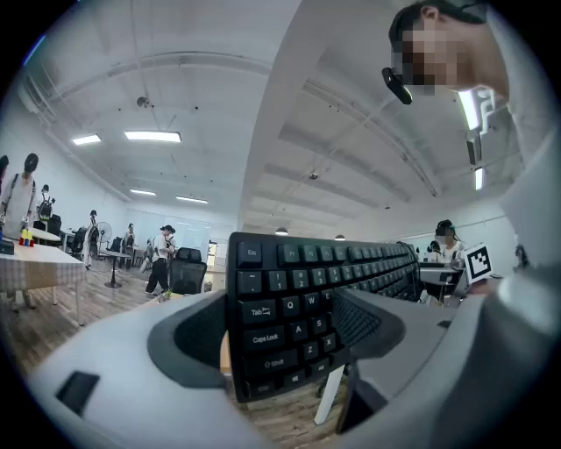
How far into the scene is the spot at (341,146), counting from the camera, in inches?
97.1 inches
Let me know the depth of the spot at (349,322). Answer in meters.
0.089 meters
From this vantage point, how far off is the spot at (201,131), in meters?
2.299 meters
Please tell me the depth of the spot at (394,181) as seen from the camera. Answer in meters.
3.176 meters
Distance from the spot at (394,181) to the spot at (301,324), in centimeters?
487.2 centimeters
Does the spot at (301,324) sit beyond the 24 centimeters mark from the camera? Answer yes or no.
No
